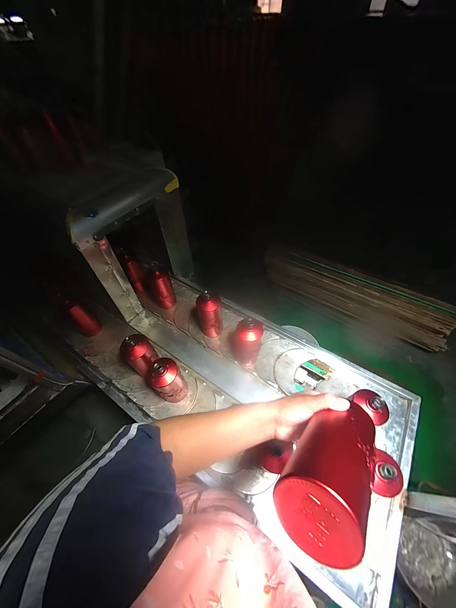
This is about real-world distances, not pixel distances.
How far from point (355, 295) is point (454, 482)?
1.04 metres

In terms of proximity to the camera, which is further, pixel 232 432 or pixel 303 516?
pixel 232 432

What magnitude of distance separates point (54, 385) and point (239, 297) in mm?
1197

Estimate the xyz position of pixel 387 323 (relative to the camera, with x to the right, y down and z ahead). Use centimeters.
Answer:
(99.6, 12.3, 140.8)

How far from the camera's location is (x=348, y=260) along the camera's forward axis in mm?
1395

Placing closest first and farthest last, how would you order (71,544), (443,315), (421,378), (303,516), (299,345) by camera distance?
1. (71,544)
2. (303,516)
3. (299,345)
4. (443,315)
5. (421,378)

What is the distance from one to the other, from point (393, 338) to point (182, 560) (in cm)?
165.9

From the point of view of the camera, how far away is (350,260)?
1.39 m

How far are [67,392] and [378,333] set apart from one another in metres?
1.68

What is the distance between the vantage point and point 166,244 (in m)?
0.90

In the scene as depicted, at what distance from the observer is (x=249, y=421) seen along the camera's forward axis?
1.163ft

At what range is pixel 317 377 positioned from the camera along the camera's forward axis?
2.486ft

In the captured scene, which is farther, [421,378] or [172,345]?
[421,378]

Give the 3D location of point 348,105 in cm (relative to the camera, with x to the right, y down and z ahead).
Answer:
(59.8, -98.3, 111.7)

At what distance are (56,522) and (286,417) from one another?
27.5 centimetres

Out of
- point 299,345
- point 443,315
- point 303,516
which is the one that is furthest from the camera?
point 443,315

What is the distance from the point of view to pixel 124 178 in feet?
2.26

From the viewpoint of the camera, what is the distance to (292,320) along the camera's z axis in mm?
1670

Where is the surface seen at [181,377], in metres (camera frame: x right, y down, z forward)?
(-0.152, 0.239, 0.739)

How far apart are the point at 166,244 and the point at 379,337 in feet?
4.67

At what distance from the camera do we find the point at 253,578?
20.9 centimetres

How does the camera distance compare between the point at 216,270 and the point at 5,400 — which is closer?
the point at 5,400

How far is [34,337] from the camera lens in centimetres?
90.5
